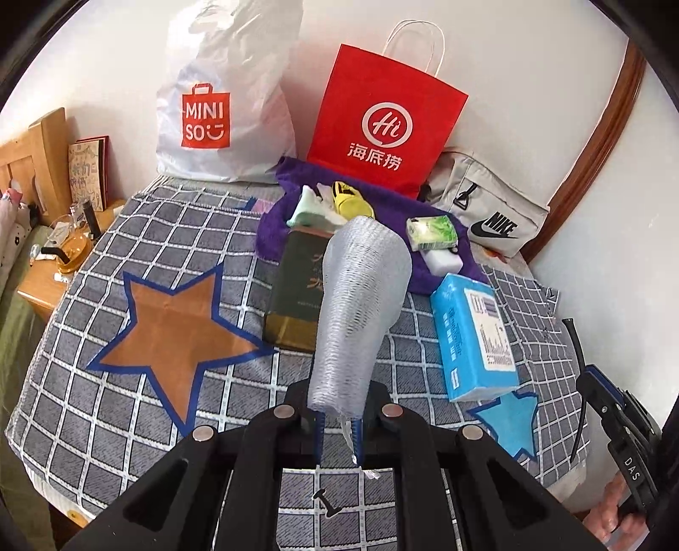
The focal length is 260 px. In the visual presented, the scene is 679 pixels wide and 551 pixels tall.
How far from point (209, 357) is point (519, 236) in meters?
0.651

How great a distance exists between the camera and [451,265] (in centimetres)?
37.4

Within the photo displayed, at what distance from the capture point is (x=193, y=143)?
0.980 ft

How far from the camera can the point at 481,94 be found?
37.3 centimetres

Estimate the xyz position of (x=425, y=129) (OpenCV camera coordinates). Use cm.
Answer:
(15.3, -28.1, 35.9)

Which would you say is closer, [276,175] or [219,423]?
[219,423]

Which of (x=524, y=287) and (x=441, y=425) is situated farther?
(x=524, y=287)

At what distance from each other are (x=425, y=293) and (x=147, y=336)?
1.138 feet

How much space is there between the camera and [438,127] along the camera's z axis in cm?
35.5

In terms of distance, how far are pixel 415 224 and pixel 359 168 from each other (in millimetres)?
149

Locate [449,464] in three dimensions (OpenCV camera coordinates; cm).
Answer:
(3.4, 5.1, 6.0)

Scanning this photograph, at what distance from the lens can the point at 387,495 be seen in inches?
7.45

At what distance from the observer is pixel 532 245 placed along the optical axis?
65.7 cm

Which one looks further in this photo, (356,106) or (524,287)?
(524,287)

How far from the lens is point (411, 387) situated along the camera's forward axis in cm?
26.9

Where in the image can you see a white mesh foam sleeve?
[361, 314]

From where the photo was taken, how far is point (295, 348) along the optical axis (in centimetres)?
25.4

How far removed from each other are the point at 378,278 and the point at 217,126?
0.349 m
